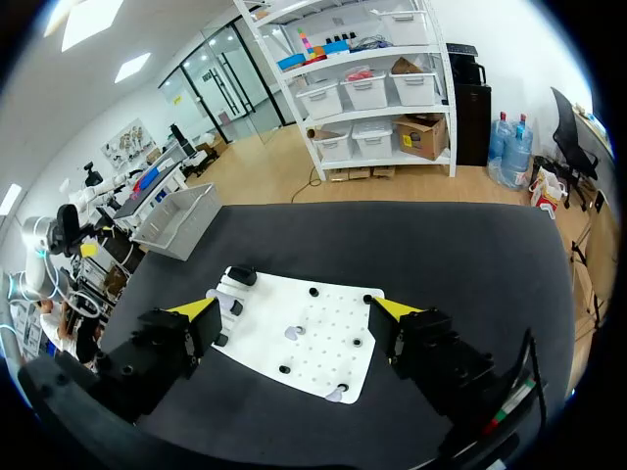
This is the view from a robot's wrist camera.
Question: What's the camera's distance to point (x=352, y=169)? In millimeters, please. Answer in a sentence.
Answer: The depth of point (x=352, y=169) is 1708 millimeters.

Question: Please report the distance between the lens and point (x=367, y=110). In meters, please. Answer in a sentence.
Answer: Measured from the camera, point (x=367, y=110) is 1.194 meters away.

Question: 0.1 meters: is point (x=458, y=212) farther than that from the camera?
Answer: yes

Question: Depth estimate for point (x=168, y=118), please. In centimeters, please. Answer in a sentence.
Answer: Point (x=168, y=118) has a depth from the camera of 338.6 centimeters.

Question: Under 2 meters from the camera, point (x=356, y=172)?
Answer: yes

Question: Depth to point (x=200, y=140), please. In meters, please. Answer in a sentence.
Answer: From the lens, point (x=200, y=140) is about 3.518 meters away.

